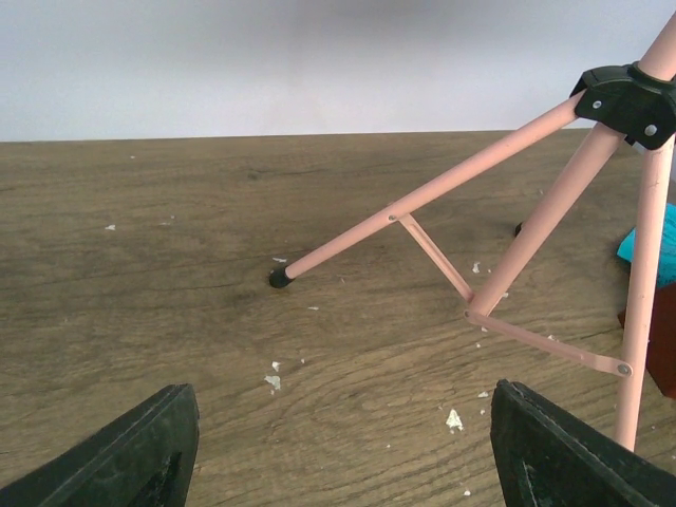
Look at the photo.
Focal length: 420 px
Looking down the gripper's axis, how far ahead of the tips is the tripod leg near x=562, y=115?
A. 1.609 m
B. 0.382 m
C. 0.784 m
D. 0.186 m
D
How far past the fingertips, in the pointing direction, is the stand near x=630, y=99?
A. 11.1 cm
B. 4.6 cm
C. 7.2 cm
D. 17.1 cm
D
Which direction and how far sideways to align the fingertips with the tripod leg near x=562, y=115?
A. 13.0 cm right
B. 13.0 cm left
A
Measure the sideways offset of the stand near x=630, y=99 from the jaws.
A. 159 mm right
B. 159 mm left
A
